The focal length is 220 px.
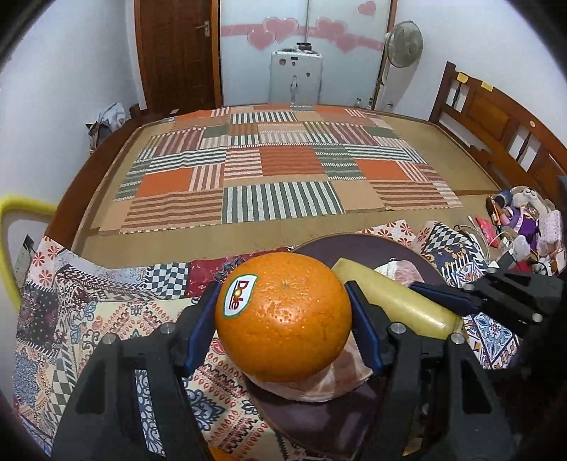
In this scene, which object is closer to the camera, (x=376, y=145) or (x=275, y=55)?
(x=376, y=145)

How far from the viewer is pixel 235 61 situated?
136.4 cm

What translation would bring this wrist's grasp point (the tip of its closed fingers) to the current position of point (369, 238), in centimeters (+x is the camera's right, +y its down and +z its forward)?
(8.4, -2.6, 7.3)

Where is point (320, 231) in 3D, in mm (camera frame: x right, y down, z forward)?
(81, 7, 478)

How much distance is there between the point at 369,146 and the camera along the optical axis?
0.764 metres

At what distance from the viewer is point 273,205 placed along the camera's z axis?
1.717 feet

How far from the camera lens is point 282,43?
1298 mm

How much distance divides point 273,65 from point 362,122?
0.799m

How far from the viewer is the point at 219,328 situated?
0.283 ft

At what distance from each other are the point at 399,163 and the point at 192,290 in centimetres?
77.6

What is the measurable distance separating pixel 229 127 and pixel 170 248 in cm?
59.0

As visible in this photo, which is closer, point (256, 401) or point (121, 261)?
point (256, 401)

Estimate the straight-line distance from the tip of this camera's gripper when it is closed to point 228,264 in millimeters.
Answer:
308

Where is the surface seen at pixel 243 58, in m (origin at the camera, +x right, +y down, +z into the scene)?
(-0.332, -1.392, 1.359)

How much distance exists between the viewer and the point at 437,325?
101 mm

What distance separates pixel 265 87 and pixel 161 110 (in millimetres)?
1344

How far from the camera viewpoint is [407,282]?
6.45 inches

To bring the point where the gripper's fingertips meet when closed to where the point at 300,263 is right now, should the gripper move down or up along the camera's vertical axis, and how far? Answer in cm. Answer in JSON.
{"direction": "up", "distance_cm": 1.9}

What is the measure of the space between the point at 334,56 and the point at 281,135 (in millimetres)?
1388

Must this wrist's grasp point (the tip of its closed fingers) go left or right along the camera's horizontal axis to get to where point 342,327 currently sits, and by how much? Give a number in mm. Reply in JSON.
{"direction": "right", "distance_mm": 25}

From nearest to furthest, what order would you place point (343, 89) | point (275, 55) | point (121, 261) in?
point (121, 261) < point (275, 55) < point (343, 89)

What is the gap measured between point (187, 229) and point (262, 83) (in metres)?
1.658

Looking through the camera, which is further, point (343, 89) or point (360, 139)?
point (343, 89)

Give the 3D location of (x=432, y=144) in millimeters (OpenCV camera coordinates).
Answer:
(790, -446, 901)

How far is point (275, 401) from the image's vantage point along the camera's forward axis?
113 millimetres

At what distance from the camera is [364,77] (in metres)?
1.579

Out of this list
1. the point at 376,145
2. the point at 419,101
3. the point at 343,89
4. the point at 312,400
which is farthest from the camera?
the point at 343,89
